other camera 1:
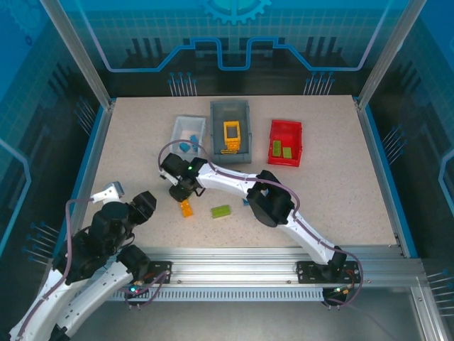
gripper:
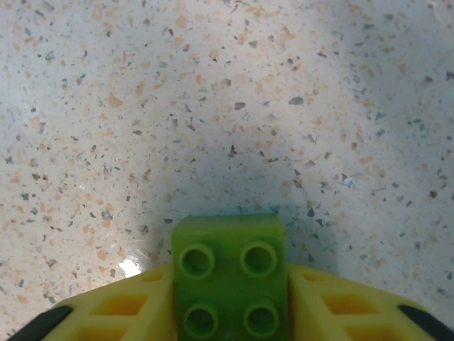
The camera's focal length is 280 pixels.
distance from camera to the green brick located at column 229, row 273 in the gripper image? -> Its depth is about 0.074m.
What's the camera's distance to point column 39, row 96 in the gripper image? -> It's roughly 0.097m from the lens.
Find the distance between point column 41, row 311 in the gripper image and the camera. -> I'd say 0.100m.
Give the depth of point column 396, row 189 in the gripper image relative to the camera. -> It's roughly 0.090m from the lens.
